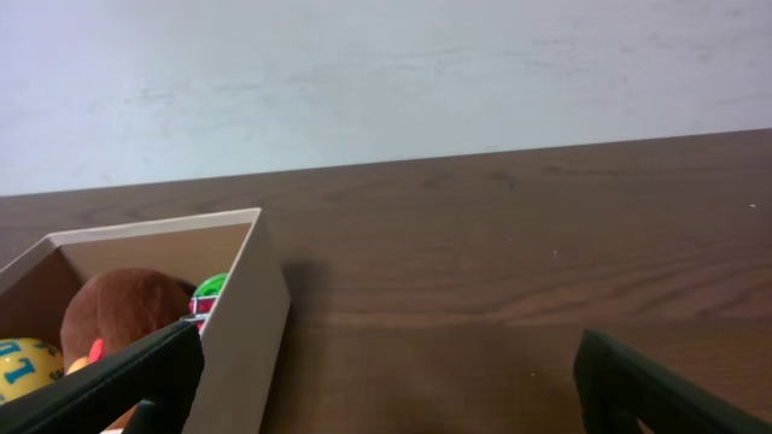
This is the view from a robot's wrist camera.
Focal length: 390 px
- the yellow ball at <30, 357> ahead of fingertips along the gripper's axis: 10.5 cm
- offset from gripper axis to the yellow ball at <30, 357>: 21.4 cm to the left and 10.5 cm down
